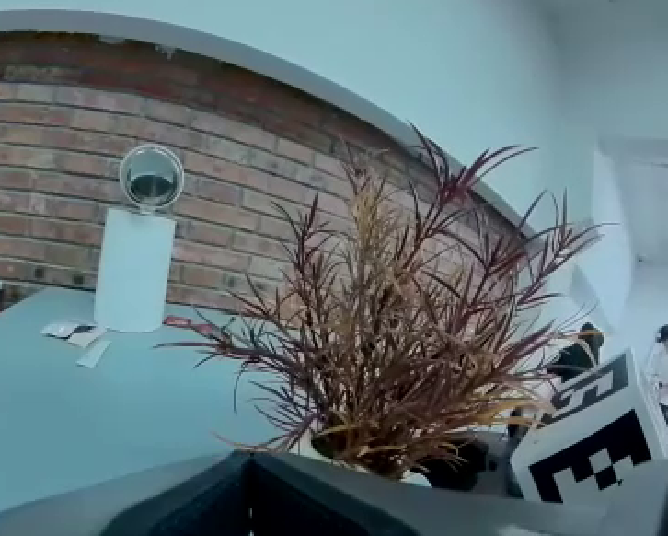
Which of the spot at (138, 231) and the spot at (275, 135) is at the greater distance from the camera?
spot at (275, 135)
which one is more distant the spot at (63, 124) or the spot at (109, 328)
spot at (63, 124)
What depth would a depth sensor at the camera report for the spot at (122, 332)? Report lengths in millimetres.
370
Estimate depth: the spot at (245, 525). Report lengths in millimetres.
75
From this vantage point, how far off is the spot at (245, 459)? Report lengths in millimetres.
82
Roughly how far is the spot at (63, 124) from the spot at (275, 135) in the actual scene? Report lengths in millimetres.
551
